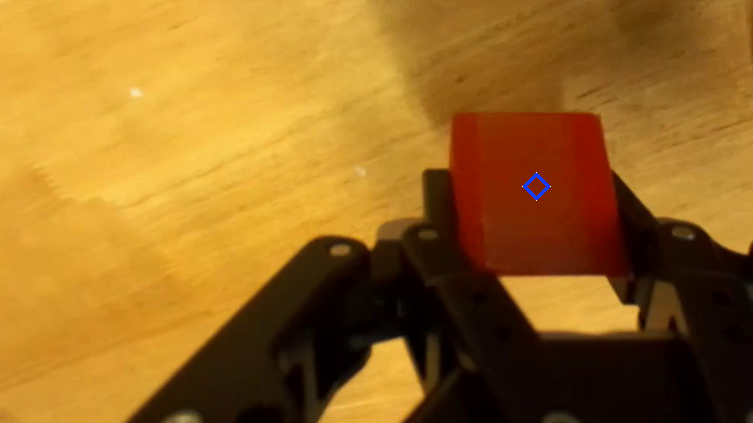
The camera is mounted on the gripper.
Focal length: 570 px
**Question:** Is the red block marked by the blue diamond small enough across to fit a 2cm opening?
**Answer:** No

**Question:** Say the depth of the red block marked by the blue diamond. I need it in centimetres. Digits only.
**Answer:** 14.7

